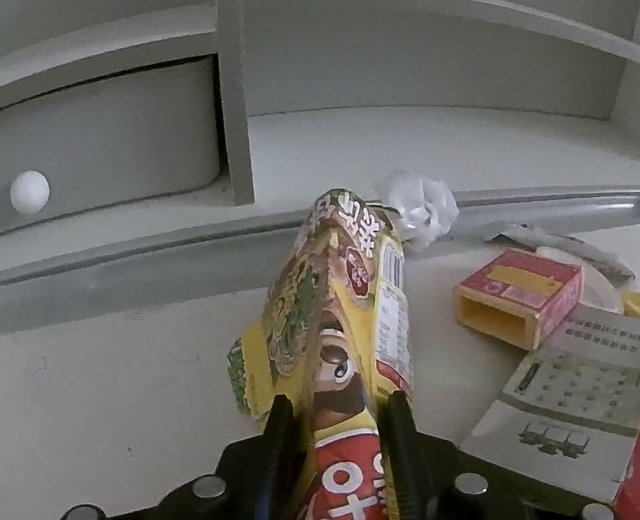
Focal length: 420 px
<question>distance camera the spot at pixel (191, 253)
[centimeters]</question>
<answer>Close to 19.1 cm.</answer>
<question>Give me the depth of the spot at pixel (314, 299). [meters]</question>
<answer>0.120 m, roughly.</answer>
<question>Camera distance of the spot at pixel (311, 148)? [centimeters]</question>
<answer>The depth is 25.9 cm.</answer>
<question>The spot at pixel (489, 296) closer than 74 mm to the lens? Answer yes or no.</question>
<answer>no</answer>
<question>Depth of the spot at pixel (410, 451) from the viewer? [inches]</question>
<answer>Its depth is about 3.2 in.</answer>
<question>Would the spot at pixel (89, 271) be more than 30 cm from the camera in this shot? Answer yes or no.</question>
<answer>no</answer>
